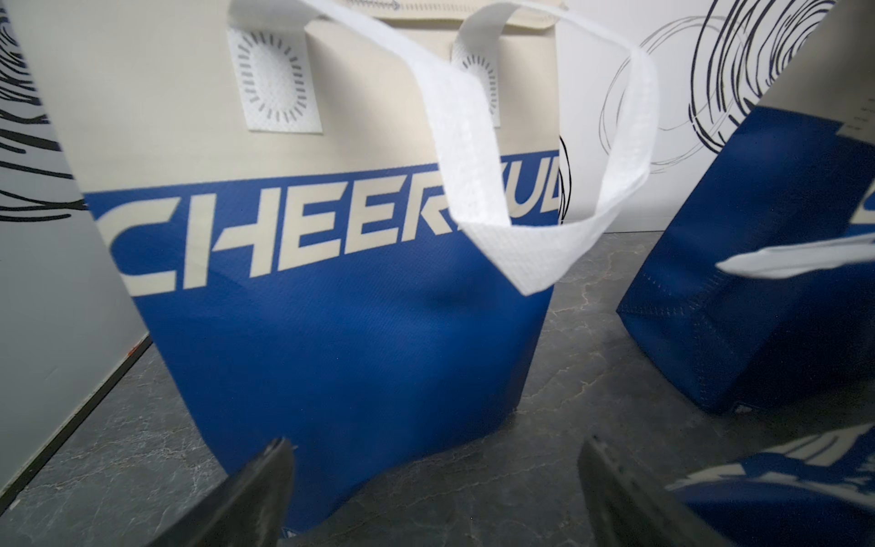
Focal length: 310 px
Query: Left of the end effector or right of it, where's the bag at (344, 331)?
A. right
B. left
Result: B
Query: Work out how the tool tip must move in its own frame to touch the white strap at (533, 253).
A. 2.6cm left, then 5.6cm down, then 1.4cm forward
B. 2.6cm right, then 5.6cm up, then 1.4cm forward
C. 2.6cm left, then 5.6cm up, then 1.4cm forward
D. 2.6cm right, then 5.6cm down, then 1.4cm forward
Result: B
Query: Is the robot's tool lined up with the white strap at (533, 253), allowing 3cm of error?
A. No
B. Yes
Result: A
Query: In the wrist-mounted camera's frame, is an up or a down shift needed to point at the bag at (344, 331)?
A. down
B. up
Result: B
